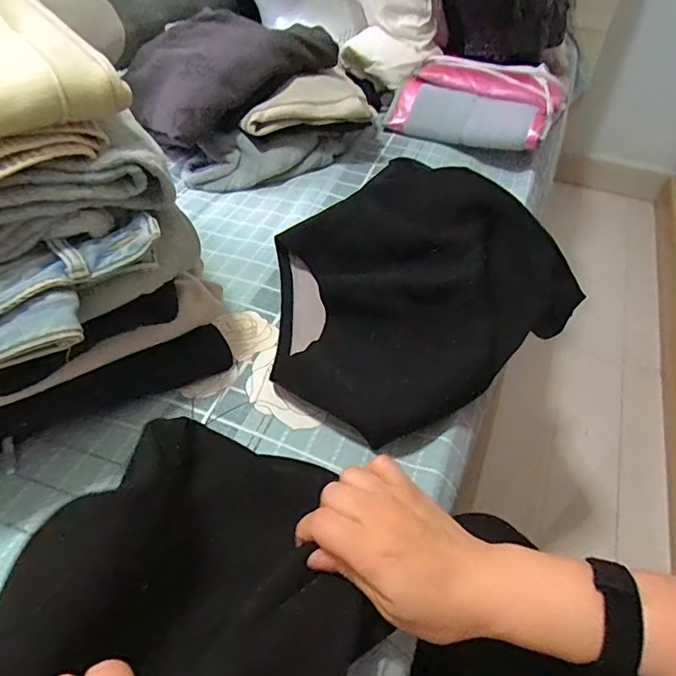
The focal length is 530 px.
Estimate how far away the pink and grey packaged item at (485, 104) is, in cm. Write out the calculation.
Edges: (394, 96), (564, 109)
Physical span ≈ 29.5 cm
Apparent span = √((564 - 394)² + (109 - 96)²) = 170 px
Depth = focal length × physical span / apparent span = 530 × 29.5 / 170 = 92.0 cm
